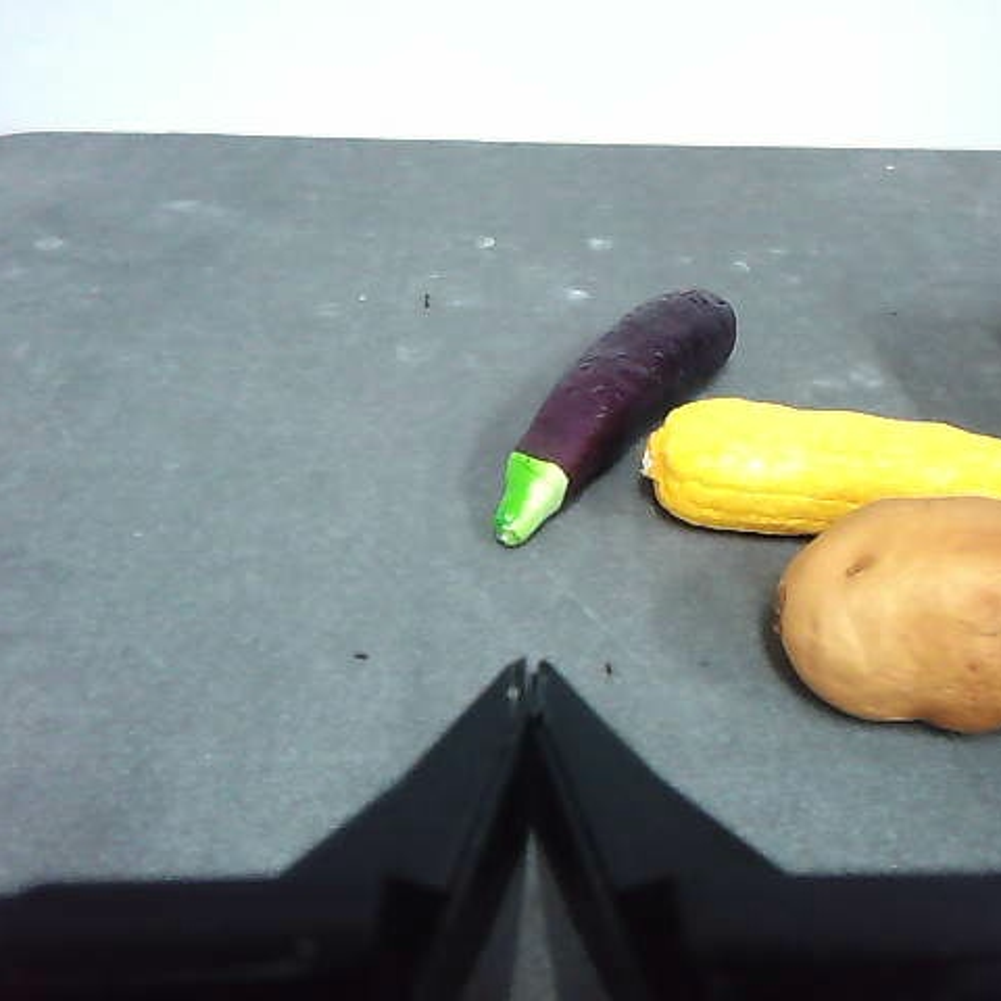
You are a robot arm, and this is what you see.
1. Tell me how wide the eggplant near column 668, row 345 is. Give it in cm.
Somewhere near 3.4 centimetres.
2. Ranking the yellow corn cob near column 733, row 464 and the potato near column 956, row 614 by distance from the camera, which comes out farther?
That would be the yellow corn cob.
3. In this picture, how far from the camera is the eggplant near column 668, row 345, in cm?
36.8 centimetres, roughly.
